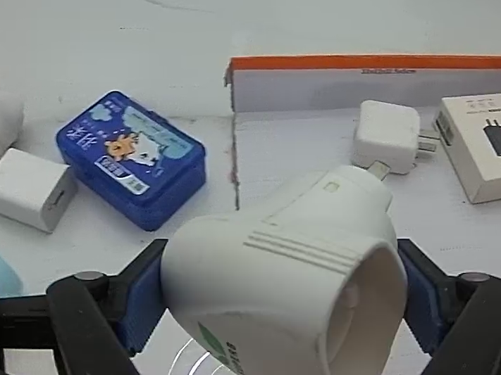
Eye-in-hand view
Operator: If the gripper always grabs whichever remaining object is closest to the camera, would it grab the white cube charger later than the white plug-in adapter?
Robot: yes
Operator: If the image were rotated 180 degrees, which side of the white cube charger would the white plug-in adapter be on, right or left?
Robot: right
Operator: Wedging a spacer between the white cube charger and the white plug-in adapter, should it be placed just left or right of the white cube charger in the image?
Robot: left
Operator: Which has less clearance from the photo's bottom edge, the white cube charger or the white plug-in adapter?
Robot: the white plug-in adapter
